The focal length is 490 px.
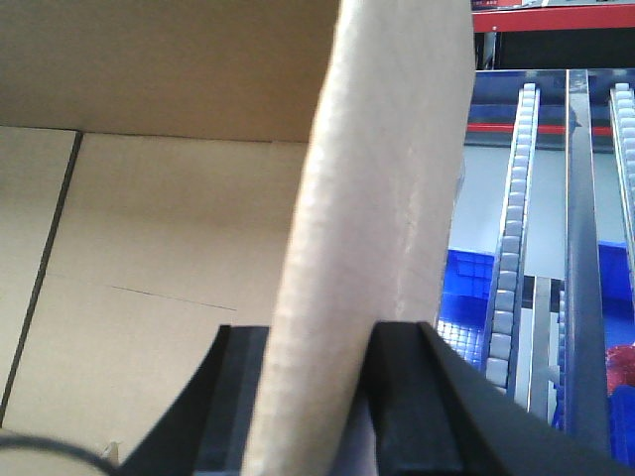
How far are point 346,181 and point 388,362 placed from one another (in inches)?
1.38

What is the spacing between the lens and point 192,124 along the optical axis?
0.358m

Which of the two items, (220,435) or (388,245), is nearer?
(220,435)

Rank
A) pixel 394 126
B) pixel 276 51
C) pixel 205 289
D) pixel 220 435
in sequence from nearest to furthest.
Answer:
1. pixel 220 435
2. pixel 394 126
3. pixel 276 51
4. pixel 205 289

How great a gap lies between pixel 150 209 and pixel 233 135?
9.1 centimetres

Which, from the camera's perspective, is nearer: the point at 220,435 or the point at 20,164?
the point at 220,435

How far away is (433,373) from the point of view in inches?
3.60

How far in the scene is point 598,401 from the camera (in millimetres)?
495

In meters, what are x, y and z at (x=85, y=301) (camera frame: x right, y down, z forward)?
(-0.178, 0.062, 0.383)

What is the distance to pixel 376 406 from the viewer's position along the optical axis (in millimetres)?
89

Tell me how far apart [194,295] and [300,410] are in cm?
29.5

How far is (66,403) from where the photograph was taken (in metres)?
0.363

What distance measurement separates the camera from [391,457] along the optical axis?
7.1cm

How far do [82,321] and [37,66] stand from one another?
18.5cm

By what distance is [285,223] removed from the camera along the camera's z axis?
34.9 centimetres

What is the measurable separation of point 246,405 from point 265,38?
17.8 centimetres

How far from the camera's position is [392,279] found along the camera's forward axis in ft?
0.402

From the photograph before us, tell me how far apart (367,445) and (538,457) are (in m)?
0.051

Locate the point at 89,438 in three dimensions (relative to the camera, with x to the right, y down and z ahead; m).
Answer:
(-0.160, 0.153, 0.350)

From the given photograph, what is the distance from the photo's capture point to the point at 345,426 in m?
0.094

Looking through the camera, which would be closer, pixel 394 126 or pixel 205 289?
pixel 394 126

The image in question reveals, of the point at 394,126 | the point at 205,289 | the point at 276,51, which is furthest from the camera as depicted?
the point at 205,289

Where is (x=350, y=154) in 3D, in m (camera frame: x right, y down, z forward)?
(0.006, -0.012, 0.086)
